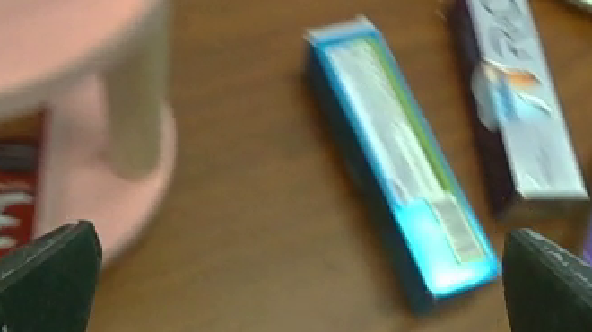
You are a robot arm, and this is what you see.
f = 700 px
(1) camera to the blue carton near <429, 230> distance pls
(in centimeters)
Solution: 40.4 centimeters
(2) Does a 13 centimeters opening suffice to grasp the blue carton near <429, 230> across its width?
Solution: Yep
